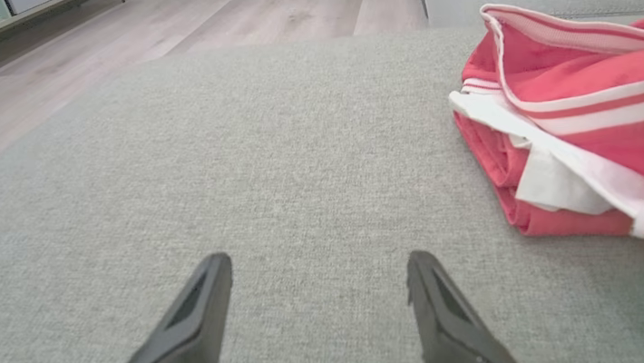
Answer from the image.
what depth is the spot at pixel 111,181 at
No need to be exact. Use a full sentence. In this image, the depth of the spot at pixel 111,181 is roughly 257 mm.
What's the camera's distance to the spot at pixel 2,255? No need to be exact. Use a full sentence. The spot at pixel 2,255 is at a depth of 219 mm.
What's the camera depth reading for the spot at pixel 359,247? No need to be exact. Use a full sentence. From the lens, the spot at pixel 359,247 is about 187 mm away.
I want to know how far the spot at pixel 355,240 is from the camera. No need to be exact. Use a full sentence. The spot at pixel 355,240 lies at roughly 191 mm from the camera.
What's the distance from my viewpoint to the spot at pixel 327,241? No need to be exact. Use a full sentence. Along the camera's viewing axis, the spot at pixel 327,241 is 192 mm out.
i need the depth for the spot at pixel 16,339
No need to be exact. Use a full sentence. The camera's distance to the spot at pixel 16,339 comes out to 174 mm.
